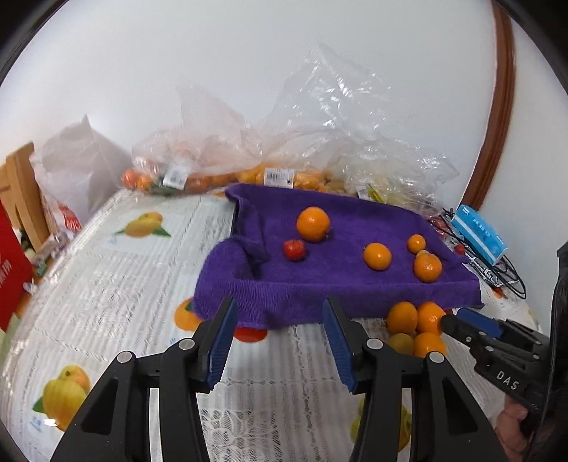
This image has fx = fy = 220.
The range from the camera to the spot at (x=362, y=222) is 35 centimetres.
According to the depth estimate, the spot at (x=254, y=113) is 40 centimetres from the camera.
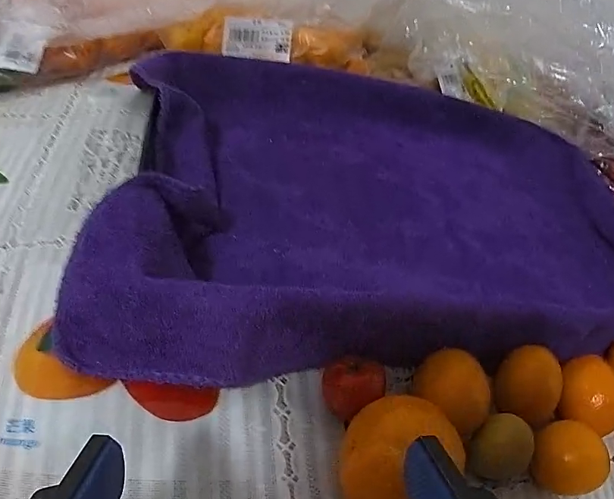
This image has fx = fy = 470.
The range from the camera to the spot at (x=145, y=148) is 20 centimetres.
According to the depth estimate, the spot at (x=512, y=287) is 24 centimetres from the camera.
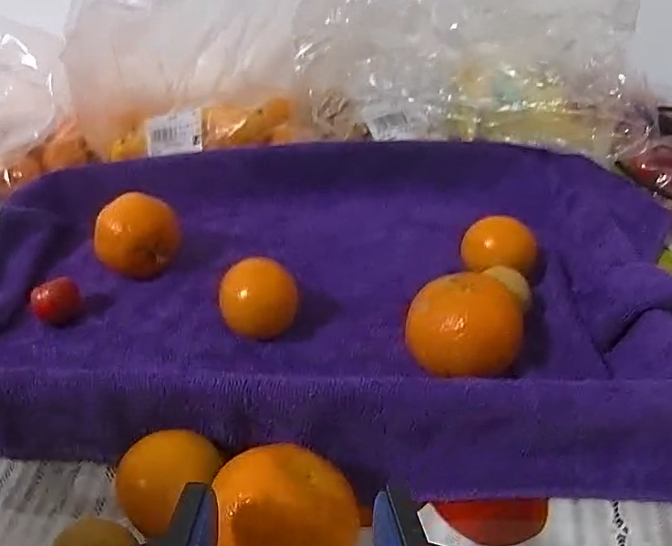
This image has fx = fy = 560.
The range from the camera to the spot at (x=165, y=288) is 27 centimetres.
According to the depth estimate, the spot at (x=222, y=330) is 23 centimetres from the camera.
